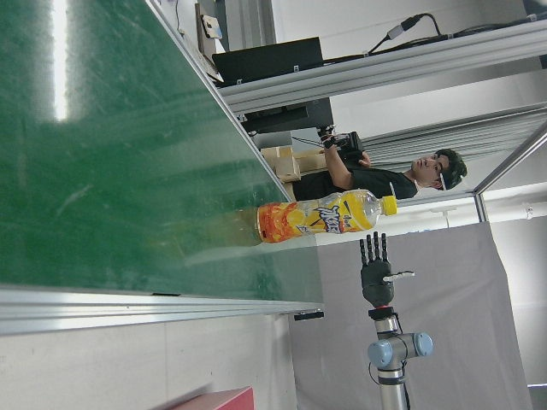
The distance from the surface at (270, 395) to the surface at (135, 216) is 122.9 centimeters.
Between the surface at (221, 243) and the surface at (270, 395), the more distant from the lens is the surface at (270, 395).
The depth of the surface at (422, 270) is 172.5 centimeters.
